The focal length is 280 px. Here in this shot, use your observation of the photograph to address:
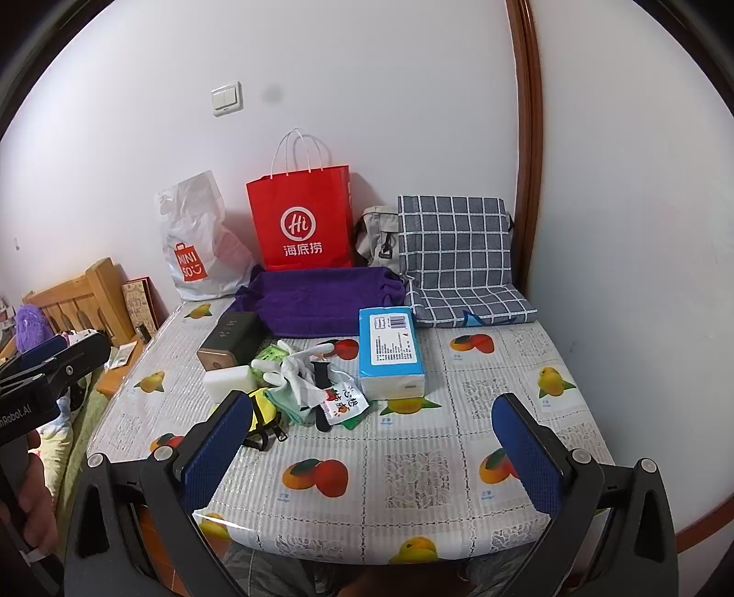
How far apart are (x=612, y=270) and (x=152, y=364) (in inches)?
38.70

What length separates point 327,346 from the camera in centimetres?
47.2

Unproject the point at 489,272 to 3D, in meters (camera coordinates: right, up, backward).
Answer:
(0.274, 0.094, -0.618)

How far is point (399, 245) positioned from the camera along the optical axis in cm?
60.4

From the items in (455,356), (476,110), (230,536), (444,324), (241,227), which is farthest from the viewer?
(241,227)

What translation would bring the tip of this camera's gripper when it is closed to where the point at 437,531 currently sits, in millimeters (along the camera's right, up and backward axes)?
(71, -207, -112)

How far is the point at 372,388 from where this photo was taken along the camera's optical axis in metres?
0.388

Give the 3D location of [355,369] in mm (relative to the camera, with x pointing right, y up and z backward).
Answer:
(-29, -94, -464)

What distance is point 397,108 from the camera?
1.893ft

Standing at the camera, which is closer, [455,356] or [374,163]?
[455,356]

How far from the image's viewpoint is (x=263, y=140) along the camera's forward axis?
607 millimetres

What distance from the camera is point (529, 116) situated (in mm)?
530

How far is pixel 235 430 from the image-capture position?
8.8cm

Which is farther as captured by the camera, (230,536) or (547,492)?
(230,536)

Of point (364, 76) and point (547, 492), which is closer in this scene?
point (547, 492)

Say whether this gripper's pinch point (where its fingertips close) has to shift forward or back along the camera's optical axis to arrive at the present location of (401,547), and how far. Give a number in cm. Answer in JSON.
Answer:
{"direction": "forward", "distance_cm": 9.9}

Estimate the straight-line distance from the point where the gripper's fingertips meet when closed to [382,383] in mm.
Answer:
260

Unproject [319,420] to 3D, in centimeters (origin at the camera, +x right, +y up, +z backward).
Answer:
(-7.3, -14.8, -36.6)

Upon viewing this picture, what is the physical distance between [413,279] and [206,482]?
0.578 meters

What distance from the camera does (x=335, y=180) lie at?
57.5cm

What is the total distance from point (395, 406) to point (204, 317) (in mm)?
509

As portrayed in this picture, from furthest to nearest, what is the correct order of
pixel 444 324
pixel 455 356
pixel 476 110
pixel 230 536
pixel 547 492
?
pixel 476 110 > pixel 444 324 > pixel 455 356 > pixel 230 536 > pixel 547 492

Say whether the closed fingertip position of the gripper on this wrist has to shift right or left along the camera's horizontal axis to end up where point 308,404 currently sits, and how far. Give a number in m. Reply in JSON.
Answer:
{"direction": "left", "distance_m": 0.090}

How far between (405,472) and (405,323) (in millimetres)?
233

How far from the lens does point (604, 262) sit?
0.433 metres

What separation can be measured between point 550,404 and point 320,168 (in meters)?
0.724

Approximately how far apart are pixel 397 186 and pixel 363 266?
9.17 inches
